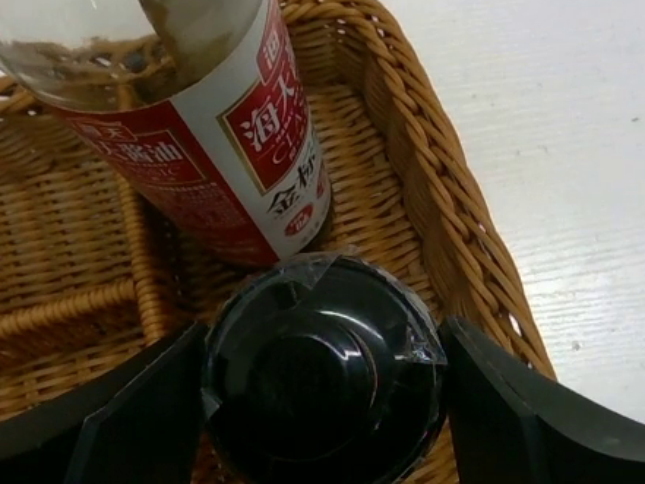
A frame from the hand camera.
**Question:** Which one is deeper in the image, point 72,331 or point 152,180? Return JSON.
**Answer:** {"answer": "point 72,331"}

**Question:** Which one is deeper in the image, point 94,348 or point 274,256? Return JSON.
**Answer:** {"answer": "point 94,348"}

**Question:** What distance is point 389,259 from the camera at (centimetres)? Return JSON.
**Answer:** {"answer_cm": 26}

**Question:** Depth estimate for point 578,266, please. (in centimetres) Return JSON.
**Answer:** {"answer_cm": 26}

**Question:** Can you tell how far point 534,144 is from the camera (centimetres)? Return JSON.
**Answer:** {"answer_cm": 28}

